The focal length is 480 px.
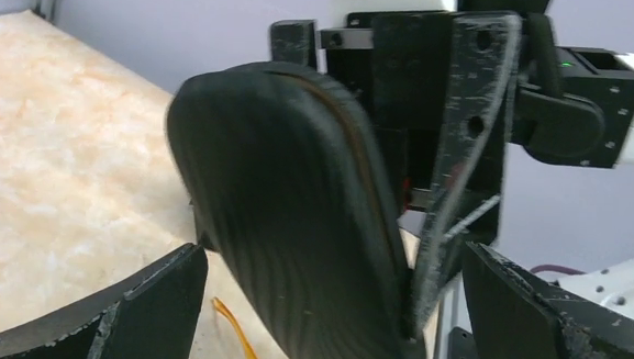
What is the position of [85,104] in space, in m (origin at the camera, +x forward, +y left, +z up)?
(0.592, 0.284, 0.091)

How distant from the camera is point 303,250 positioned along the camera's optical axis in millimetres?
145

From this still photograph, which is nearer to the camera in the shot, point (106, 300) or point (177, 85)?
point (106, 300)

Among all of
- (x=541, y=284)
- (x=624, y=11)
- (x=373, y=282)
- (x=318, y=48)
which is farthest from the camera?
(x=624, y=11)

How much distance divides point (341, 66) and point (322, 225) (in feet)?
0.398

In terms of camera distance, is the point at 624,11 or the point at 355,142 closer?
the point at 355,142

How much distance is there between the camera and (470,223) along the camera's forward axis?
20.1 cm

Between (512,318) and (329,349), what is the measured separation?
8.3cm

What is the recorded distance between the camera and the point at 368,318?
15.6cm

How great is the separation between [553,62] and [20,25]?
27.22 inches

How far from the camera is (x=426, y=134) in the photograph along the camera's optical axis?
0.743 feet

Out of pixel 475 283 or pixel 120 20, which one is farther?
pixel 120 20

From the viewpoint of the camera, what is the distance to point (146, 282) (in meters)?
0.108

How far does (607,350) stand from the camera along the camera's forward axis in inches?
2.71

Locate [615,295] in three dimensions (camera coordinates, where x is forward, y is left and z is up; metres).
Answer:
(0.358, -0.234, -0.091)

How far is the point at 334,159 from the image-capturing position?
12.3 centimetres

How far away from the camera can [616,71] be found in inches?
10.68

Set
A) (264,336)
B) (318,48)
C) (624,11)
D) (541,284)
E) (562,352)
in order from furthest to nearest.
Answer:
(624,11) > (264,336) > (318,48) > (541,284) > (562,352)

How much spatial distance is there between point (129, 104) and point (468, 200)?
0.542 m

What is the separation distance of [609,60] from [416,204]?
0.164 m

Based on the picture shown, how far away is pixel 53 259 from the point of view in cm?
40.9

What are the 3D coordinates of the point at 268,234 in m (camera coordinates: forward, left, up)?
(0.145, 0.015, -0.017)

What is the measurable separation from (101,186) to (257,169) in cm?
42.1
